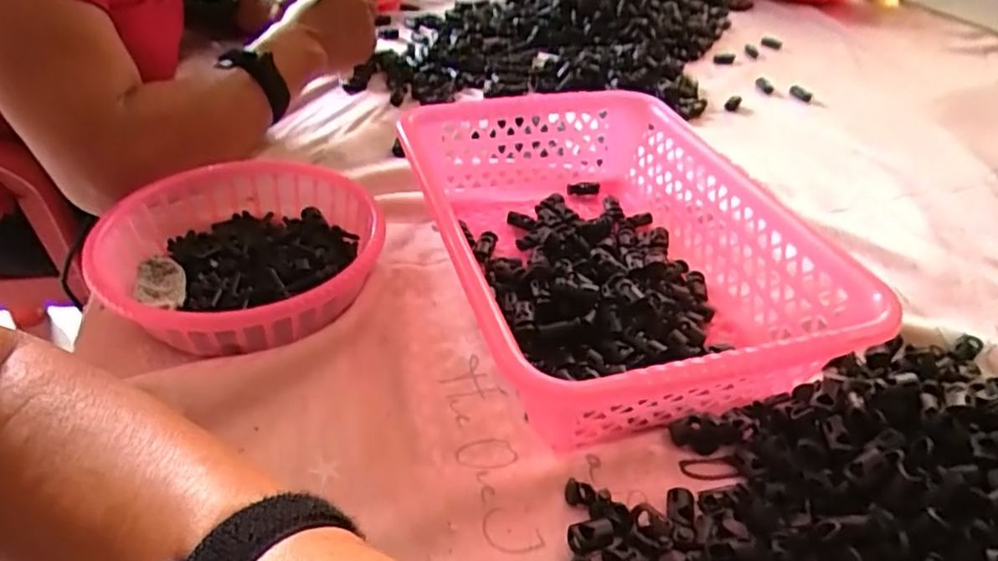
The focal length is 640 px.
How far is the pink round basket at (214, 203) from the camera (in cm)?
40.4
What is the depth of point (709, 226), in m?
0.379
